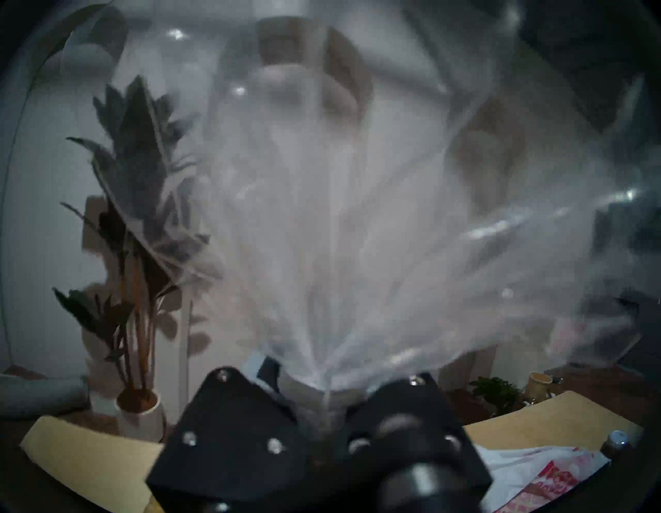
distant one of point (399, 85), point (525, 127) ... Point (525, 127)
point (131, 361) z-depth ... 1.05 m
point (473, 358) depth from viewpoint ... 1.88 m
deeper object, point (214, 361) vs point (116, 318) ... Point (214, 361)
